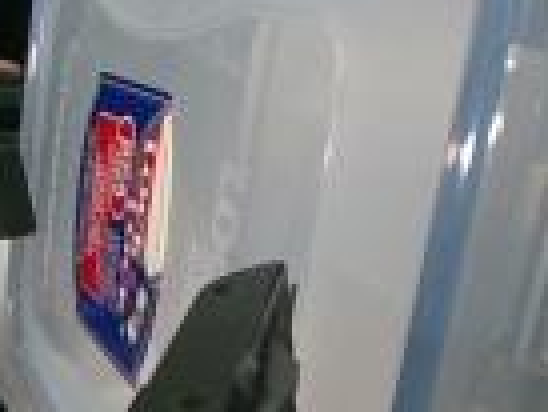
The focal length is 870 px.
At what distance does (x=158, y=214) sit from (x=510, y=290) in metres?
0.128

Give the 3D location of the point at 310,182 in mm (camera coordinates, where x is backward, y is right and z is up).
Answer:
(-141, 6, 4)

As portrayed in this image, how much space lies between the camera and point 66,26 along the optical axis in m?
0.259

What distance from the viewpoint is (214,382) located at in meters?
0.078

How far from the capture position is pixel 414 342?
8.7 centimetres

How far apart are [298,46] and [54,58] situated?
0.136 metres

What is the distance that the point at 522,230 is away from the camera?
3.34 inches

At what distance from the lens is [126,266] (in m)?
0.215

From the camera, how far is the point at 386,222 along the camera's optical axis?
0.110m

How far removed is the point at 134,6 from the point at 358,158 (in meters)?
0.115

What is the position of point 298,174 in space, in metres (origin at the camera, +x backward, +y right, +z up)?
(-0.147, 0.004, 0.005)

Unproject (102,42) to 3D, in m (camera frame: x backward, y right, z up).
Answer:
(-0.236, -0.043, 0.042)

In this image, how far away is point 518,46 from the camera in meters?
0.082

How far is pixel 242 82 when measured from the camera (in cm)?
17.3

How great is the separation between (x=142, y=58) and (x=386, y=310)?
0.413ft

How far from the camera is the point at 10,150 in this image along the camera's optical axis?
22.7cm
